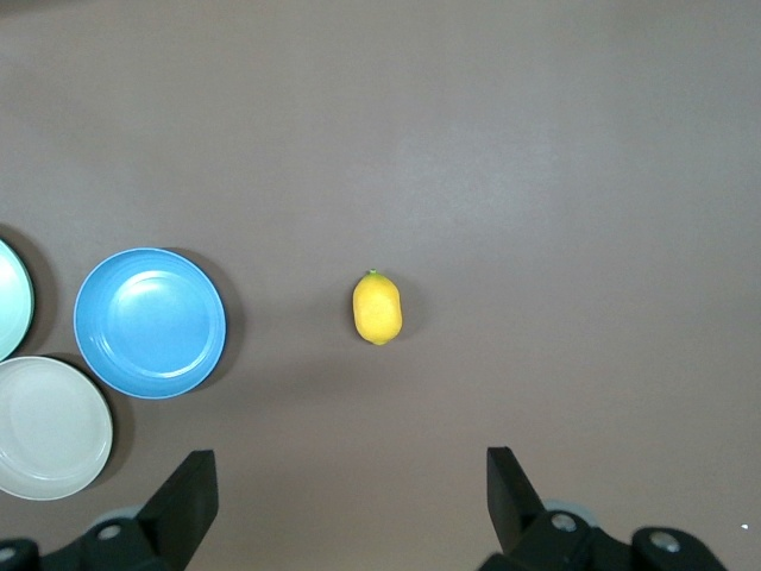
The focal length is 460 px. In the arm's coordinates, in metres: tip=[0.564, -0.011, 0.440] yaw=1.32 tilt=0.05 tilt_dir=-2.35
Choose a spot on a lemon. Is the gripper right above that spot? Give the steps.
Lemon: pixel (377, 307)
Where the gripper would land: (384, 306)
Offset right in the image ~ -0.008 m
Offset up in the image ~ -0.001 m
Image right, in the arm's axes = (cos(yaw), sin(yaw)) = (cos(1.32), sin(1.32)) = (0.248, 0.969)
Image up, in the arm's axes = (-sin(yaw), cos(yaw)) = (-0.969, 0.248)
Move = offset right * image right + offset up * image up = -0.008 * (0.248, 0.969) + (-0.001) * (-0.969, 0.248) = (-0.001, -0.008) m
New position = tip + move = (0.564, -0.011) + (-0.001, -0.008) = (0.563, -0.019) m
Length of the move = sqrt((-0.001)**2 + (-0.008)**2) = 0.008 m
Lined up (within 0.02 m)? 0.008 < 0.02, so yes
